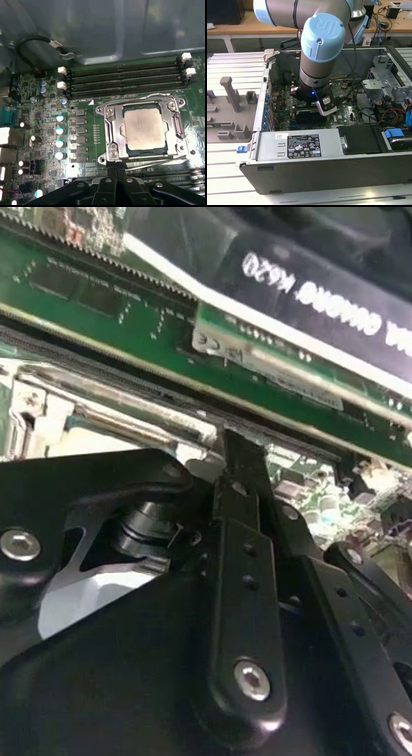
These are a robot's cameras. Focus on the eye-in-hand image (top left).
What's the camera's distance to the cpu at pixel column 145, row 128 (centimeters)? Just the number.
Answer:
18.1
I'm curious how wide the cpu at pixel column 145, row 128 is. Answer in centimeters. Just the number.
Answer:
4.1
